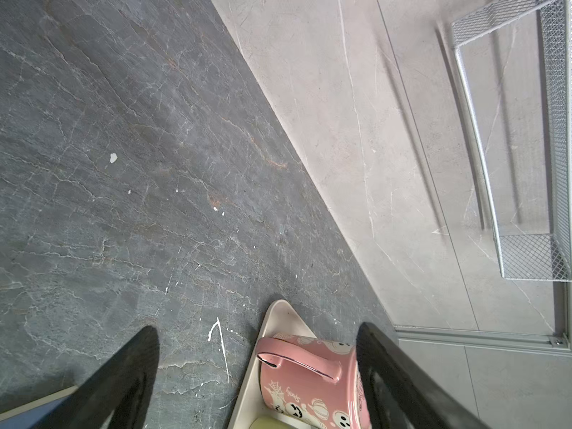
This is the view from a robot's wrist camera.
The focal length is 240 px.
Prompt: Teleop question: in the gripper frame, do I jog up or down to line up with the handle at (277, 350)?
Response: down

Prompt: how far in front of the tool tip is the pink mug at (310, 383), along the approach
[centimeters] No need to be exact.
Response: about 9 centimeters

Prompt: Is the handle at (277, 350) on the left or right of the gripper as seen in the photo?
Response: right

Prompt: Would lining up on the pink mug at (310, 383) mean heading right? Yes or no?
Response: yes

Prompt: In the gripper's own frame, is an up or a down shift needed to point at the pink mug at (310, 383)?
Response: down

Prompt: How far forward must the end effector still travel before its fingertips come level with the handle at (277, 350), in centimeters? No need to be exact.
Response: about 11 centimeters

